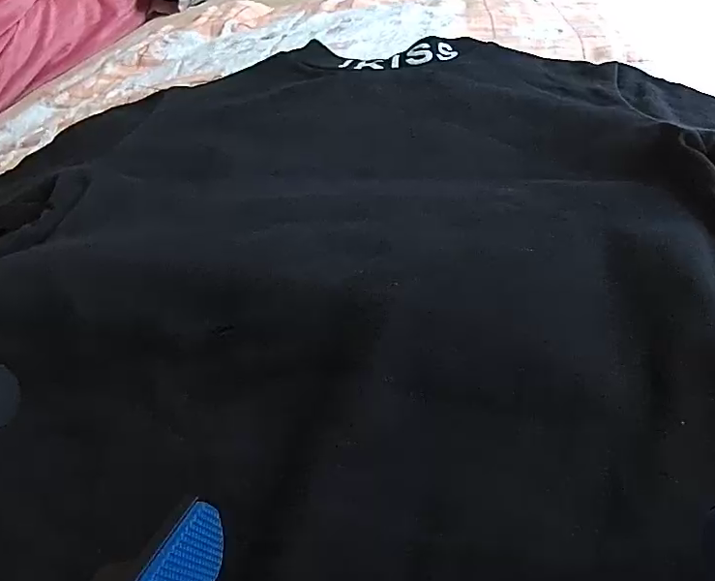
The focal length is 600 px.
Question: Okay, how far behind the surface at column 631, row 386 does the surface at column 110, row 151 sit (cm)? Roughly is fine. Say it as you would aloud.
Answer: twenty-two centimetres

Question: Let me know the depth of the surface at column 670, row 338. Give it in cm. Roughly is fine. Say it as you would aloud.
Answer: nineteen centimetres

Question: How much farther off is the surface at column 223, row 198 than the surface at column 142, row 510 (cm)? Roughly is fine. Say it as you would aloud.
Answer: thirteen centimetres

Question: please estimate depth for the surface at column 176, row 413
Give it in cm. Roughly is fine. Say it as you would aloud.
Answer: twenty-one centimetres

